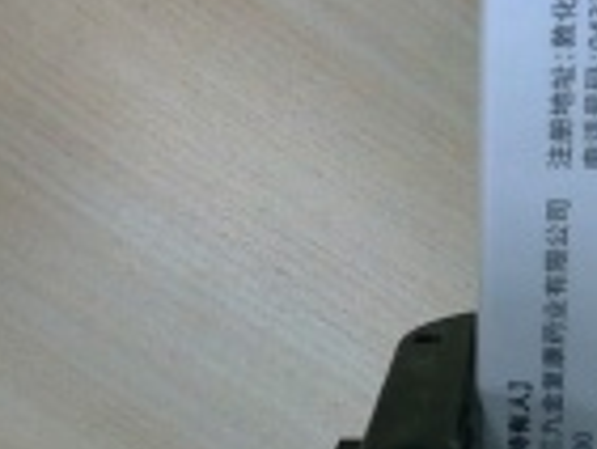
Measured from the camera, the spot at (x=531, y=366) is 7 cm away.
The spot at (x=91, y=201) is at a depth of 19 cm.
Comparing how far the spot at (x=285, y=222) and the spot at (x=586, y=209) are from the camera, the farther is the spot at (x=285, y=222).
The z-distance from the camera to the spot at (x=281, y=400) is 19 cm.
